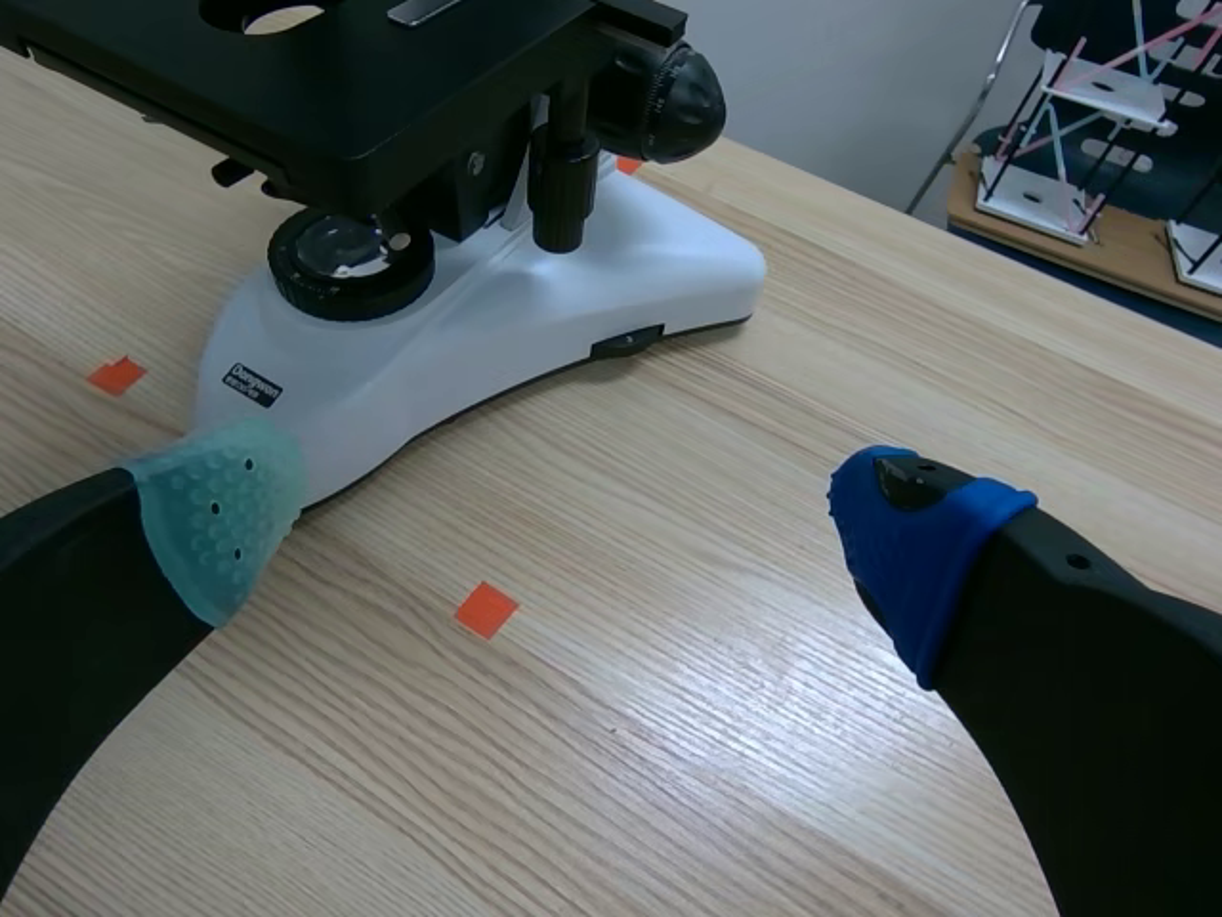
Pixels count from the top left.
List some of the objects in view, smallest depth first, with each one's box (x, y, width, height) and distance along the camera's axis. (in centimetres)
orange tape square: [456, 583, 63, 57]; 31.0 cm
orange tape square: [88, 355, 59, 42]; 35.3 cm
black chair: [907, 0, 315, 225]; 110.4 cm

